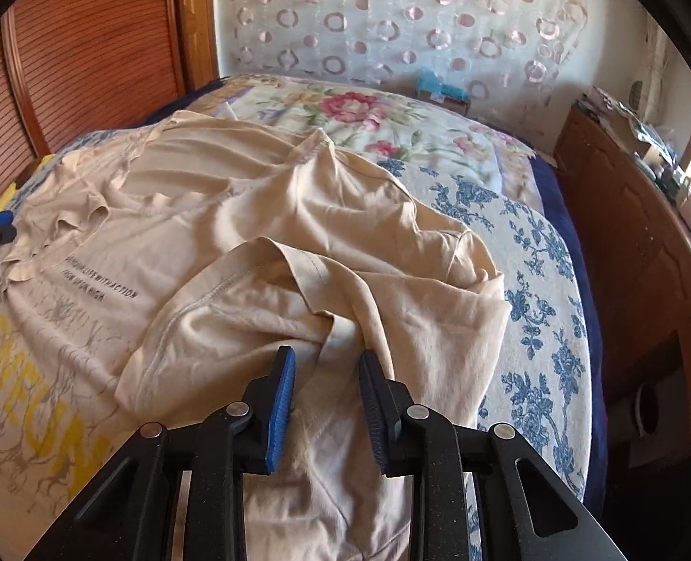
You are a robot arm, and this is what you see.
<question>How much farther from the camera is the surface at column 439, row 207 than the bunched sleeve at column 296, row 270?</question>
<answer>6.6 centimetres</answer>
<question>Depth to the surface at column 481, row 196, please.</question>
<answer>22.4 centimetres</answer>
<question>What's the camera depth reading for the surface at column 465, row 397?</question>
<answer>11.5 centimetres</answer>
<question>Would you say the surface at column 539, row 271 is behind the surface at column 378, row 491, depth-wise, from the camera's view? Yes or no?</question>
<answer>yes</answer>
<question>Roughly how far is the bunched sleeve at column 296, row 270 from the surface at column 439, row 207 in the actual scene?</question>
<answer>12.8 centimetres</answer>
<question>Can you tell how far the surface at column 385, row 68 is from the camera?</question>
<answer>143.0 centimetres</answer>
